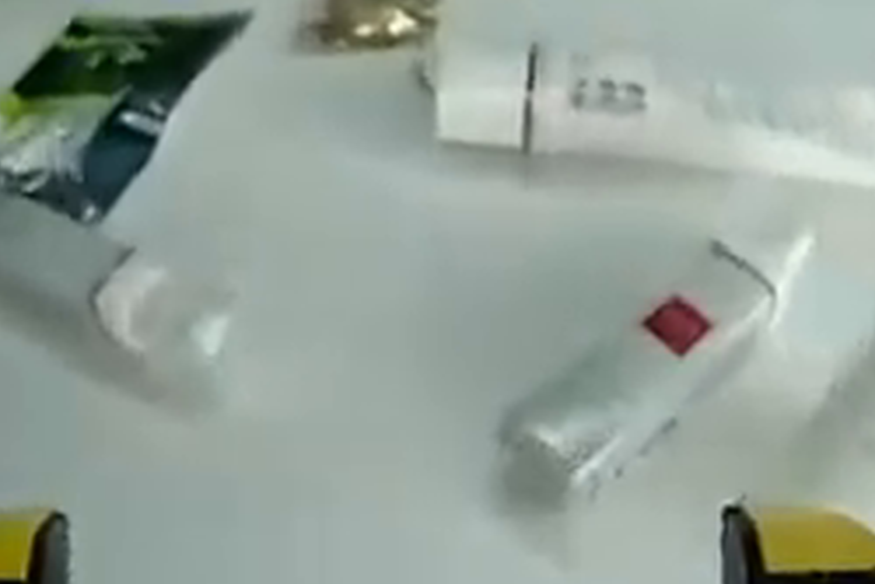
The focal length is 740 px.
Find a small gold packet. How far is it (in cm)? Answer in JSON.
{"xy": [355, 15], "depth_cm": 35.9}
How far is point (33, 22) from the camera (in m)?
0.417
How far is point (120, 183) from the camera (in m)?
0.288
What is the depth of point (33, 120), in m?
0.330
